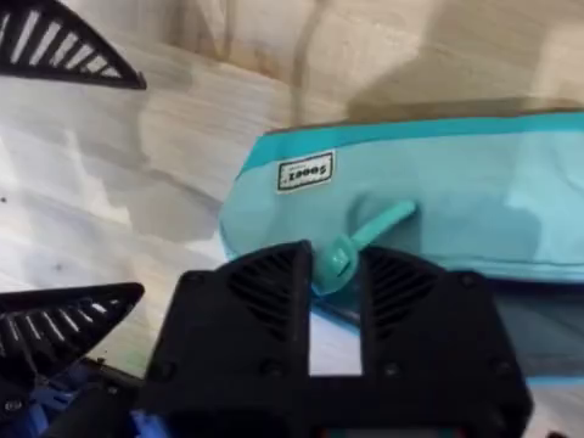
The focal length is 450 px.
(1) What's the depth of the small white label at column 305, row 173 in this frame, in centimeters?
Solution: Approximately 23.3 centimeters
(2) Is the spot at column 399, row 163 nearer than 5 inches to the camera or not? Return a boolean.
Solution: False
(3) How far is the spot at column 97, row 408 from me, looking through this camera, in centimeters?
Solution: Approximately 38.4 centimeters
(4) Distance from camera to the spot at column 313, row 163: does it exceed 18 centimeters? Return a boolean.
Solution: True
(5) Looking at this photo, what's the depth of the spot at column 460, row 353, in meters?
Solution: Approximately 0.113 meters
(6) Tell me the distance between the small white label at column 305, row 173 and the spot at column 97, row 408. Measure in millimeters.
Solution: Approximately 288 millimeters
